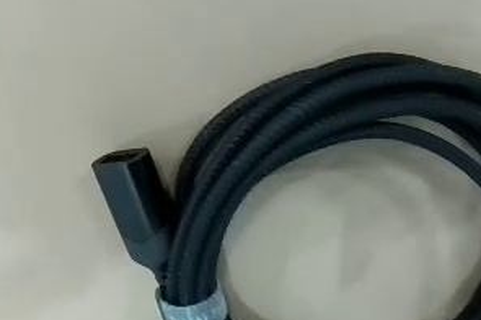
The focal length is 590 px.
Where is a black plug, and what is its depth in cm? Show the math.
Position in the image: (137, 198)
Opposite edges: (116, 221), (170, 198)
Size in pixels = sqrt((170 - 116)**2 + (221 - 198)**2) = 59 px
Physical size ~ 1.6 cm
Distance from the camera = focal length * physical size / size in pixels = 590 * 1.6 / 59 = 16.0 cm
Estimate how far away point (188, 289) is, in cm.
16.0
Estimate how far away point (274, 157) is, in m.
0.144
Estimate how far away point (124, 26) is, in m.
0.150
